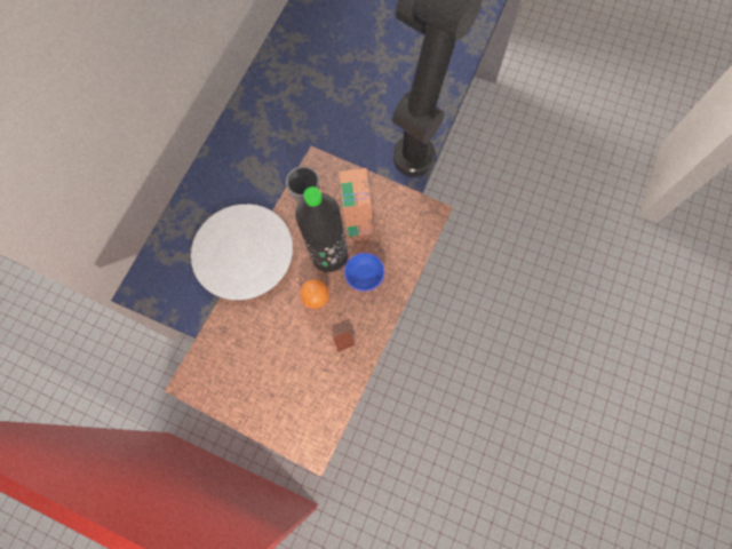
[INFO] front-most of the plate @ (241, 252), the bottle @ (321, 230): bottle
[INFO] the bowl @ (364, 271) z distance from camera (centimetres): 122
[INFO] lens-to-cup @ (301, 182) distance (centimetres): 125
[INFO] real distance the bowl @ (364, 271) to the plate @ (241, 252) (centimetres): 29
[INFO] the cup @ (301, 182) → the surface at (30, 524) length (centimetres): 154
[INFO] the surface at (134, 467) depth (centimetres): 116
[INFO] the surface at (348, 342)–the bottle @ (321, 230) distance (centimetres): 28
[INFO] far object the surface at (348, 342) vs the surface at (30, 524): surface at (30, 524)
